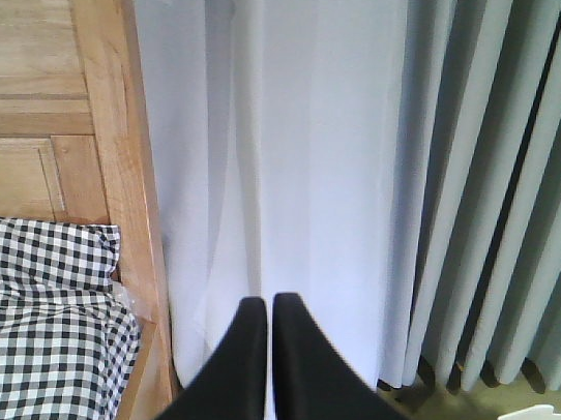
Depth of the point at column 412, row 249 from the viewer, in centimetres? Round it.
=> 105 centimetres
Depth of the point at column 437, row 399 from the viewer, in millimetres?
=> 1271 millimetres
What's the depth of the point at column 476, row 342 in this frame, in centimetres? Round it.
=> 118 centimetres
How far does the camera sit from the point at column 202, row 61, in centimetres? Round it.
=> 83 centimetres
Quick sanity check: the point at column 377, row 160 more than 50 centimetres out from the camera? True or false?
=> True
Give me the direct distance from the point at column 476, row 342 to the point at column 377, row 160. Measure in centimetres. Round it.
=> 57 centimetres
